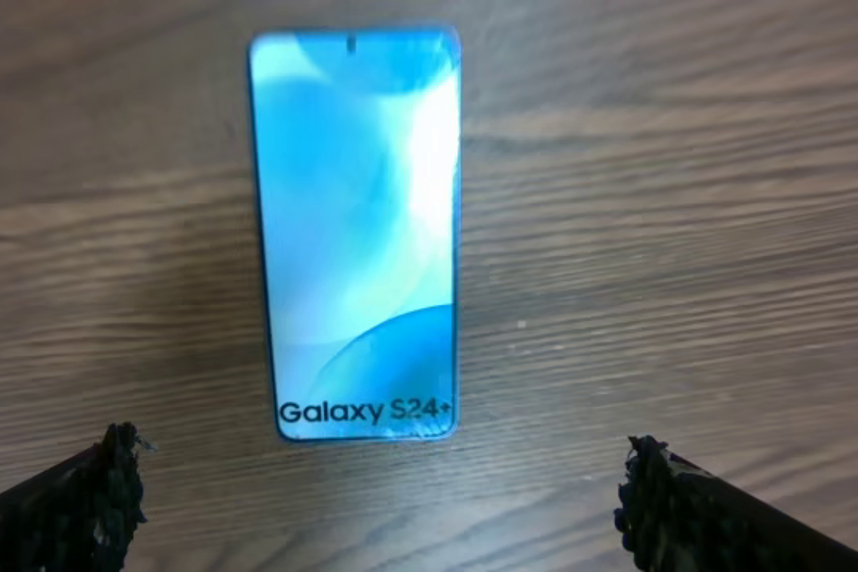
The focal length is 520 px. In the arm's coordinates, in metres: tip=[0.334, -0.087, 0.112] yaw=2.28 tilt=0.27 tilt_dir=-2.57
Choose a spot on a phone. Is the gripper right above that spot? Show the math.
Phone: at (353, 88)
Where the gripper would land: (376, 321)
Offset right in the picture ~ -0.009 m
Offset up in the picture ~ 0.087 m
Picture right, in the arm's axes = (cos(yaw), sin(yaw)) = (cos(2.28), sin(2.28)) = (-0.651, 0.759)
Picture up, in the arm's axes = (-sin(yaw), cos(yaw)) = (-0.759, -0.651)
Move = offset right * picture right + offset up * picture up = -0.009 * (-0.651, 0.759) + 0.087 * (-0.759, -0.651) = (-0.060, -0.063) m
Target = tip + move = (0.334, -0.087) + (-0.060, -0.063) = (0.274, -0.150) m
Length of the move = sqrt((-0.060)**2 + (-0.063)**2) = 0.087 m
Lined up (within 0.02 m)? 0.087 >= 0.02, so no
